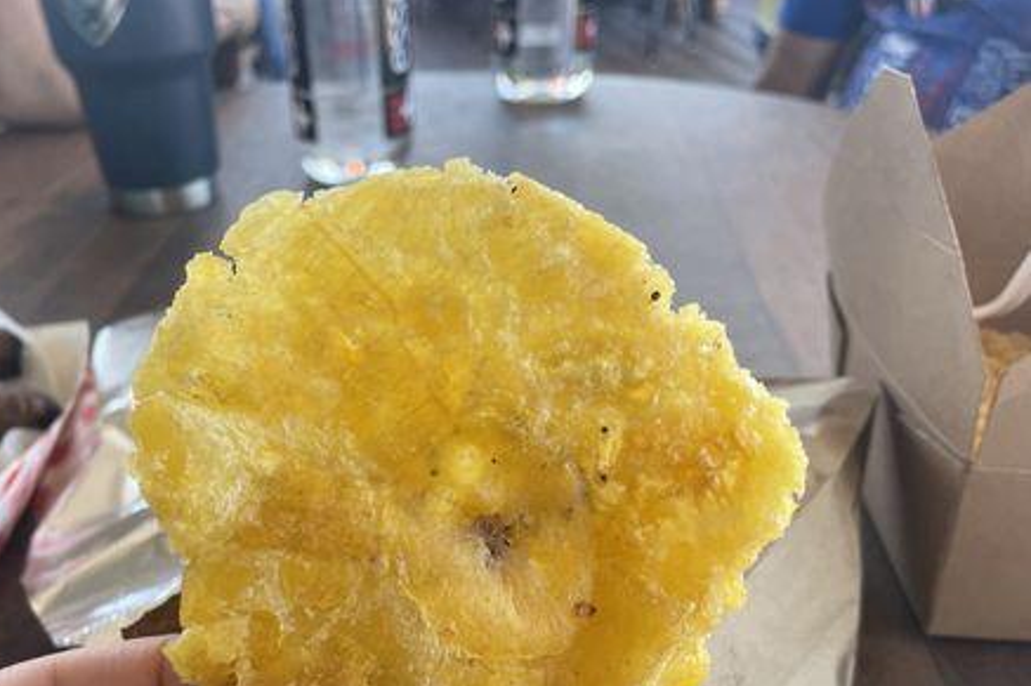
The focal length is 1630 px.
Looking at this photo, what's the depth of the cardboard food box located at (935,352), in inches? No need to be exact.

roughly 16 inches

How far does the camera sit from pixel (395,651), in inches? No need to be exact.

roughly 12 inches

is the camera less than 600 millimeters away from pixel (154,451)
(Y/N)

Y

